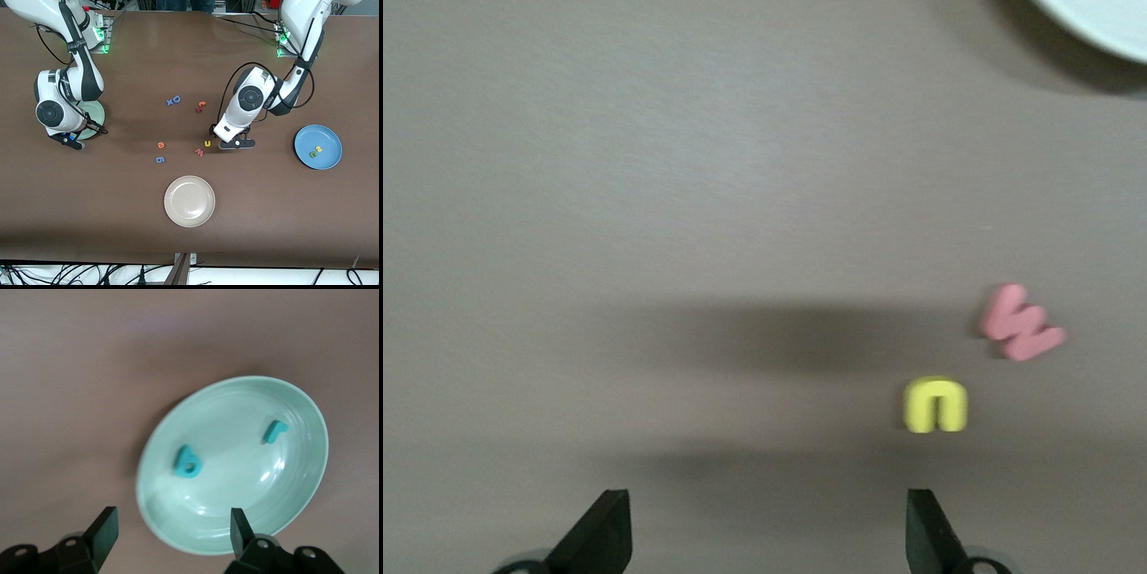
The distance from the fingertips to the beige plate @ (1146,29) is 8.7 inches.
